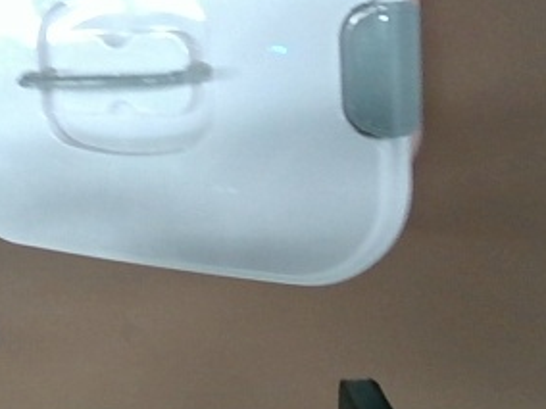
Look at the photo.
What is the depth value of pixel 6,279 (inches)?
28.8 inches

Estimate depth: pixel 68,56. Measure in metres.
0.443 metres

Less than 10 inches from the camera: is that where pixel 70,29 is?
No

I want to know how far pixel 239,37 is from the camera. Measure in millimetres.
393 millimetres

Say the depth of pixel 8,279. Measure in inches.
28.8 inches

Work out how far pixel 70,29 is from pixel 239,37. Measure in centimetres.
11.7 centimetres

